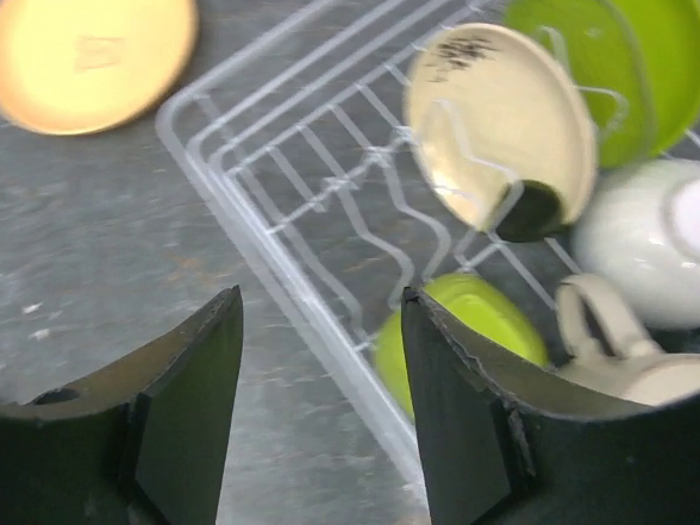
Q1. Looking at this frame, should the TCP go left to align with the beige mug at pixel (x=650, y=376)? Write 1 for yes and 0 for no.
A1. 0

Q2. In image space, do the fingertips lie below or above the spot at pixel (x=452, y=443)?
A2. above

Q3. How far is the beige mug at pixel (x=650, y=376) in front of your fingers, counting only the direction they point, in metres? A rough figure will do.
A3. 0.02 metres

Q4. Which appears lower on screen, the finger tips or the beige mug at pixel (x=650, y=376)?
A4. the beige mug at pixel (x=650, y=376)

